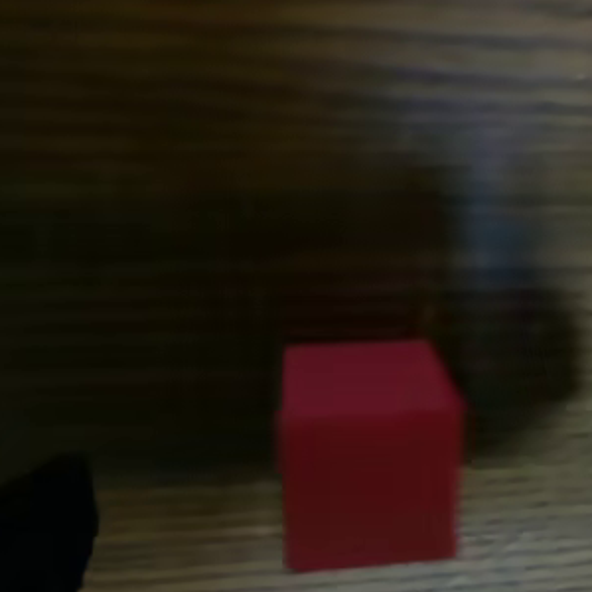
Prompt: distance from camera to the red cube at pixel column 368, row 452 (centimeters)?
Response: ~8.8 cm

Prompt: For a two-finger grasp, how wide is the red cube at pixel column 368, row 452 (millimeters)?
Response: ~25 mm

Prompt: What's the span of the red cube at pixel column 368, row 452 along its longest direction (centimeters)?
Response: ~3.7 cm

